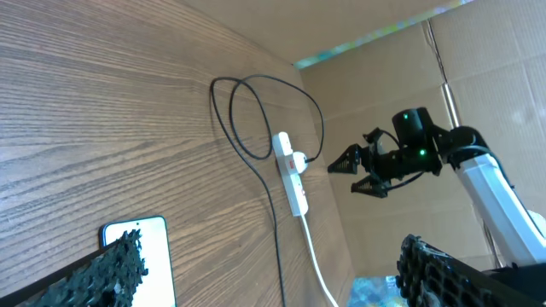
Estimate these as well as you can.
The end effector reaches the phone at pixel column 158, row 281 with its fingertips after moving 0.126 m left, 0.187 m down and 0.139 m forward.
